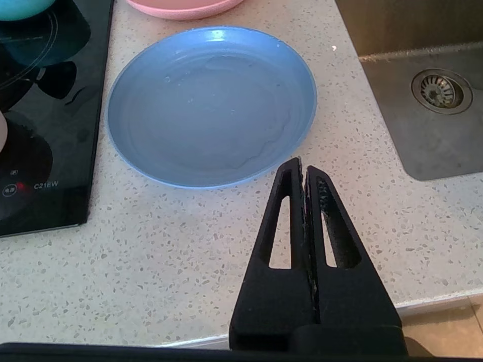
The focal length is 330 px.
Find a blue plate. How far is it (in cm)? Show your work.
Pixel: (213, 103)
Edge pixels: (106, 107), (315, 107)
Apparent size = 315 - 106 = 209 px
Physical size ≈ 21.1 cm
Depth = focal length × physical size / apparent size = 330 × 21.1 / 209 = 33.3 cm
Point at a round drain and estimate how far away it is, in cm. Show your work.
Pixel: (440, 88)
Edge pixels: (411, 83), (472, 99)
Apparent size = √((472 - 411)² + (99 - 83)²) = 63 px
Physical size ≈ 11.8 cm
Depth = focal length × physical size / apparent size = 330 × 11.8 / 63 = 61.8 cm
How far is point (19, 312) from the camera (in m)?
0.26
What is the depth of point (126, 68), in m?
0.36
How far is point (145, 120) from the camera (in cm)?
34.5
